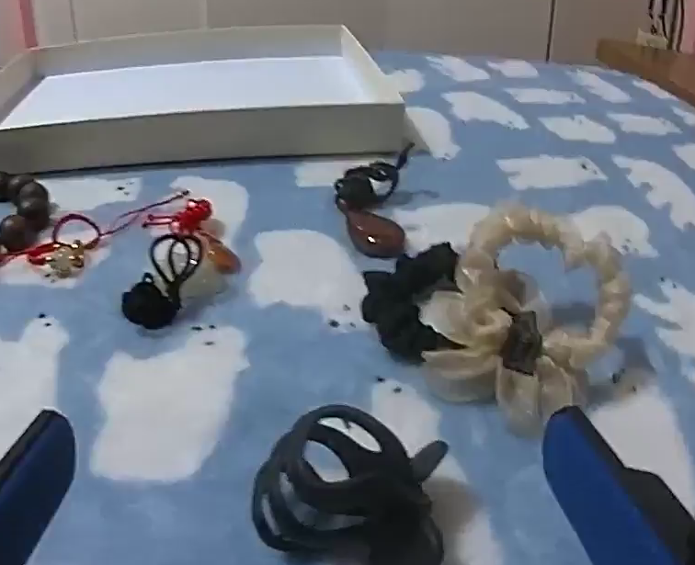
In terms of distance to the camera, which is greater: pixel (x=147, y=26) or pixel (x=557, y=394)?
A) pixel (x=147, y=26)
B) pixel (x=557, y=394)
A) pixel (x=147, y=26)
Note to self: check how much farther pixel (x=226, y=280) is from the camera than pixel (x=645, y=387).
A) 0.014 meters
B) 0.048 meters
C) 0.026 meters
B) 0.048 meters
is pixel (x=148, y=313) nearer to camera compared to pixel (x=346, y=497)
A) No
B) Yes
A) No
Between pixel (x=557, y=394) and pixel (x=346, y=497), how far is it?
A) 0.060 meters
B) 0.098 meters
B) 0.098 meters
